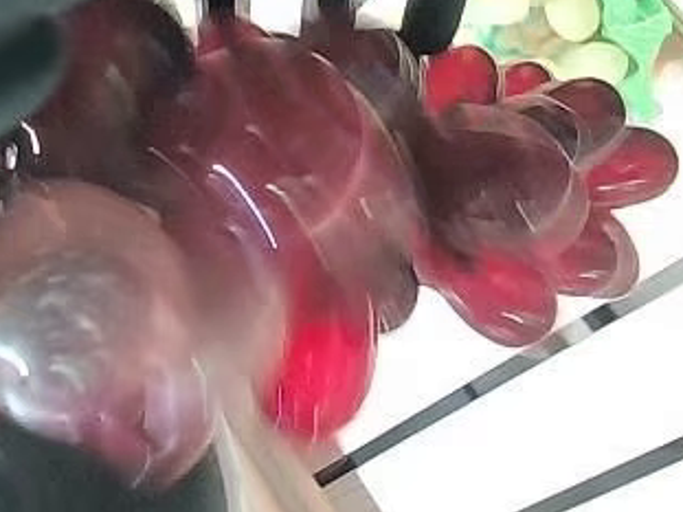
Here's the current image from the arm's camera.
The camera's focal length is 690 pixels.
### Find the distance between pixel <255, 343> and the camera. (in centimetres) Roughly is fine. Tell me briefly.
Estimated at 10 centimeters.

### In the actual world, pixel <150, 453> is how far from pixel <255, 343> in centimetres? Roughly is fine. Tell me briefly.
roughly 2 centimeters

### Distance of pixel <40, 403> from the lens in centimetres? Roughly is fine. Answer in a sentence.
That's 9 centimeters.

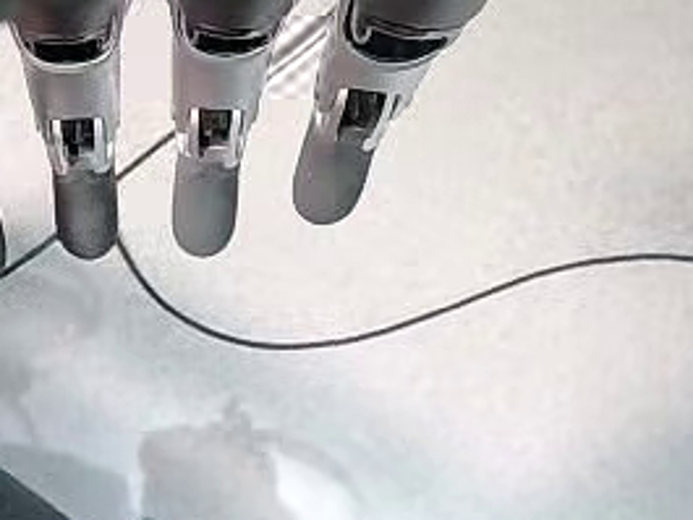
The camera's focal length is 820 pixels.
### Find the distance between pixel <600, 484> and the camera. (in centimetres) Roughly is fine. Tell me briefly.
Estimated at 66 centimeters.

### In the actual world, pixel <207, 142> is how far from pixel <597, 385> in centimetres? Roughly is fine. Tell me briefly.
roughly 56 centimeters

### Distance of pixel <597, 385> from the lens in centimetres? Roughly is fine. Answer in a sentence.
That's 68 centimeters.

